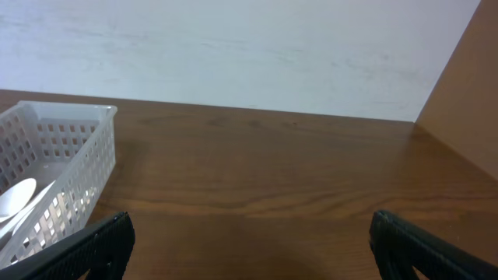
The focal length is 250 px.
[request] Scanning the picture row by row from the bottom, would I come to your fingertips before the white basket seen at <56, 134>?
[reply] yes
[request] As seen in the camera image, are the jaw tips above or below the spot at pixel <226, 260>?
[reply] above
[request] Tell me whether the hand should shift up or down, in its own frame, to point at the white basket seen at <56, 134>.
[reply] down
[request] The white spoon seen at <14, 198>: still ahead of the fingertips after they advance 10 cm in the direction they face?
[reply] yes
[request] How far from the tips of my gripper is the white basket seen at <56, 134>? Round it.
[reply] 37 cm
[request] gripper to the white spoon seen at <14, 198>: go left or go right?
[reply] left
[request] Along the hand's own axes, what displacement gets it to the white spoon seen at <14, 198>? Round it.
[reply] left: 26 cm, then down: 11 cm, then forward: 16 cm
